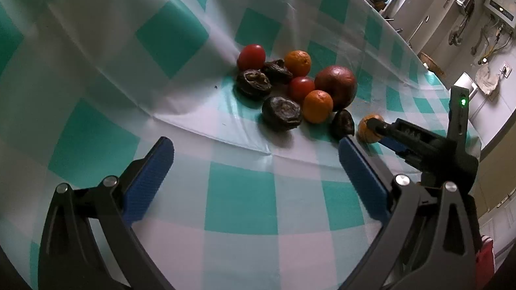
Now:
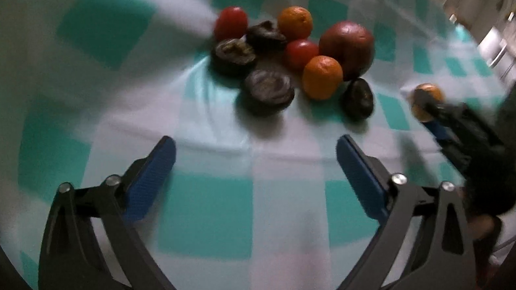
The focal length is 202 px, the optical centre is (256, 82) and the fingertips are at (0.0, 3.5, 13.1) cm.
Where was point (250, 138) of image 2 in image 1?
[269, 146]
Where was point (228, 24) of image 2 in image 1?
[250, 58]
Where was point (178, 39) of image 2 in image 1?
[214, 64]
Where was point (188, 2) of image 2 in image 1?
[221, 34]
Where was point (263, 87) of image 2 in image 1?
[282, 109]
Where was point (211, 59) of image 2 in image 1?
[237, 84]
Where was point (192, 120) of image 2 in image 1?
[226, 127]
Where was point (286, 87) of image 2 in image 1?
[298, 111]
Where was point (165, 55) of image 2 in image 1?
[203, 75]
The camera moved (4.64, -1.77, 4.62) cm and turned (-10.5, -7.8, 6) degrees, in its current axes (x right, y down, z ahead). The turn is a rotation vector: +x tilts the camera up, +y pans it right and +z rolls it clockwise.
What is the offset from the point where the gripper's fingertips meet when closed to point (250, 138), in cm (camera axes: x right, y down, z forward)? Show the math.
Same point in image 1: (269, 146)
Lens distortion: small
Corrected for the turn = (269, 146) rotated by (10.5, 7.8, -6) degrees = (301, 105)
Disparity in x = 301 - 250 = 51 px
Pixels from centre = 301 - 256 = 45 px
Depth = (focal length * move right - pixels from centre * move ahead) / disparity = (202 * 4.64 - 45 * 4.62) / 51 = (937.28 - 207.9) / 51 = 729.38 / 51 = 14.3 cm
Right of the camera = (x - centre x) * depth / focal length = (250 - 256) * 14.3 / 202 = -0.4 cm
Down from the camera = (y - centre y) * depth / focal length = (138 - 82) * 14.3 / 202 = 4.0 cm
From the fingertips = (right, down, depth) - fingertips = (-0.4, 4.0, 14.3) - (0.0, 3.5, 13.1) = (-0.4, 0.5, 1.2) cm
Would the fingertips close on that exact spot? maybe
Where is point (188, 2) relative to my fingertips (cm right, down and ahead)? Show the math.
Same point in image 1: (221, 34)
Lens distortion: too large to triangulate
Depth by eye ≈ 17.3 cm
Right of the camera ≈ -6.5 cm
Down from the camera ≈ -7.5 cm
From the fingertips = (right, down, depth) - fingertips = (-6.5, -7.5, 17.3) - (0.0, 3.5, 13.1) = (-6.5, -11.0, 4.2) cm
Would the fingertips close on that exact spot? no
